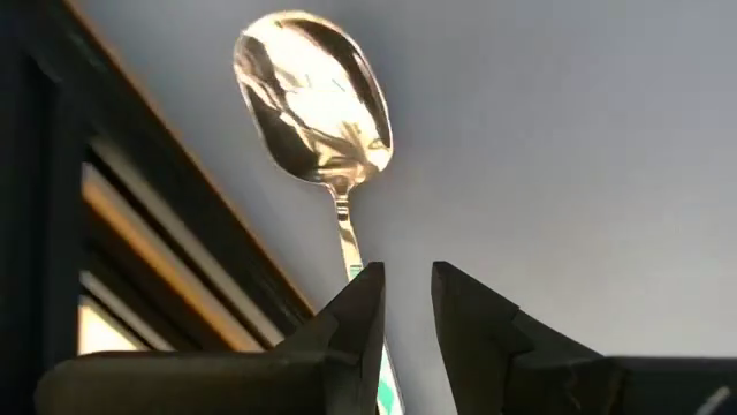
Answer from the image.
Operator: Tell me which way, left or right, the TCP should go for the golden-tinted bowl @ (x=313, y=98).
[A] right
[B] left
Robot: B
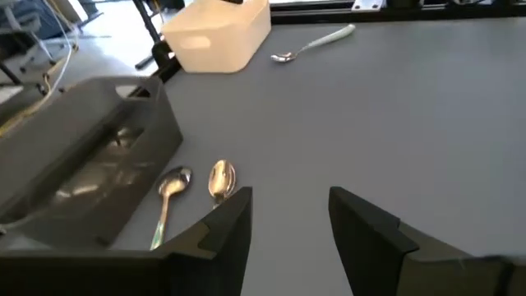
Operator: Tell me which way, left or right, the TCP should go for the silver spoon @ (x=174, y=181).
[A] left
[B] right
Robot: A
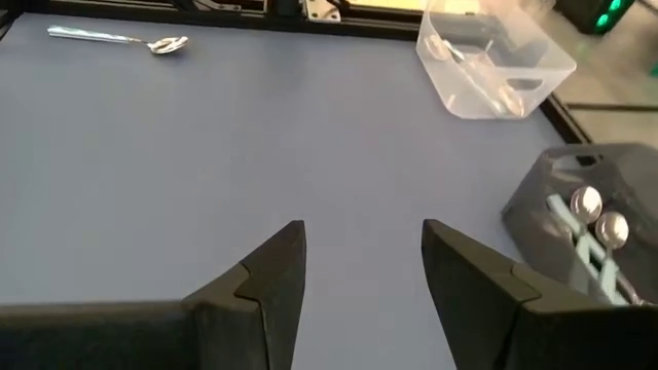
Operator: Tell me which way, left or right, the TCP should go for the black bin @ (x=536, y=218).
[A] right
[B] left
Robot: A
